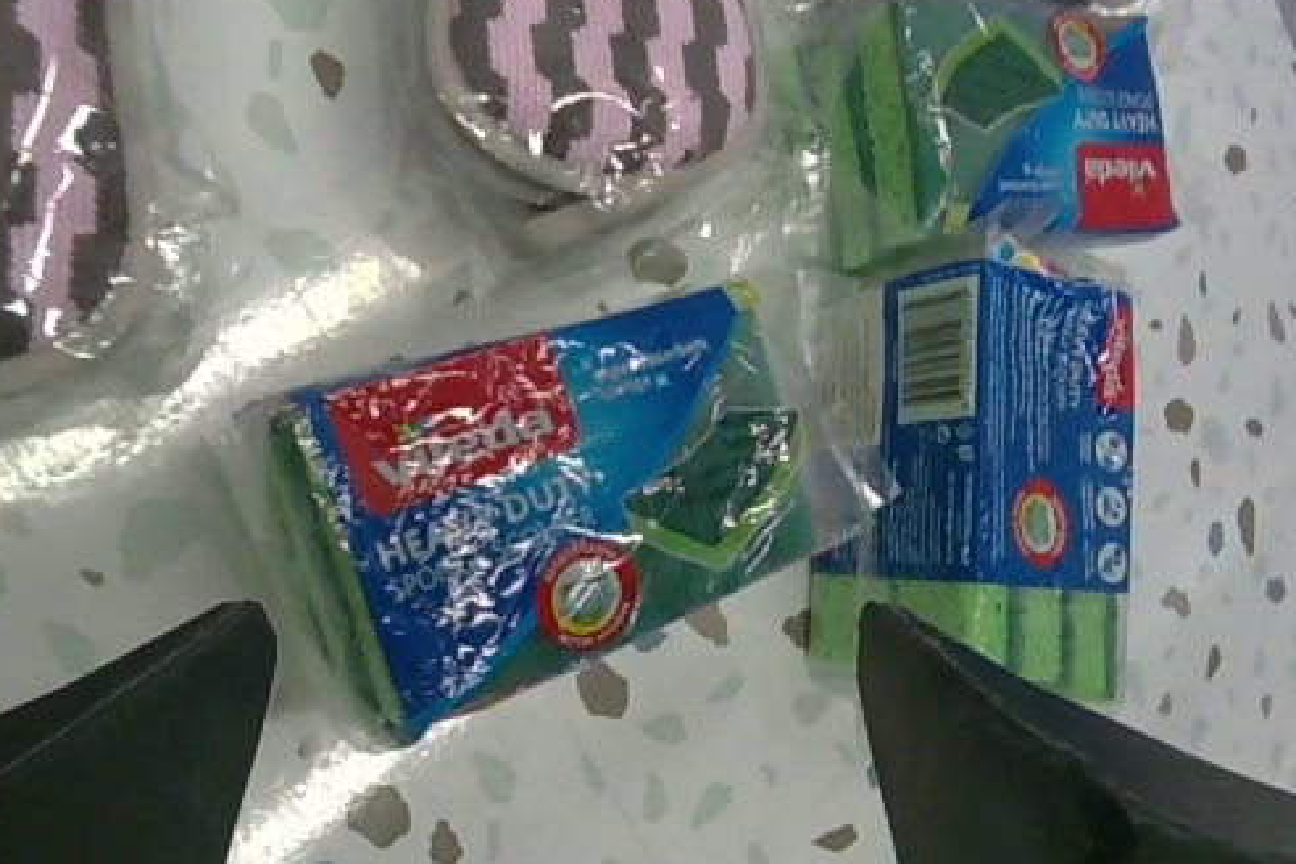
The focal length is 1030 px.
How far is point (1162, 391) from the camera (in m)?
0.44
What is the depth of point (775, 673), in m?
0.33
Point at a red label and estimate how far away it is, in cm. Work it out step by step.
Position in the image: (433, 430)
Opposite edges: (346, 459), (566, 385)
Apparent size = sqrt((566 - 346)^2 + (459 - 385)^2) = 232 px
Real size ≈ 5.0 cm
Distance from the camera = focal length * real size / apparent size = 1030 * 5.0 / 232 = 22.2 cm
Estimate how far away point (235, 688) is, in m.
0.13
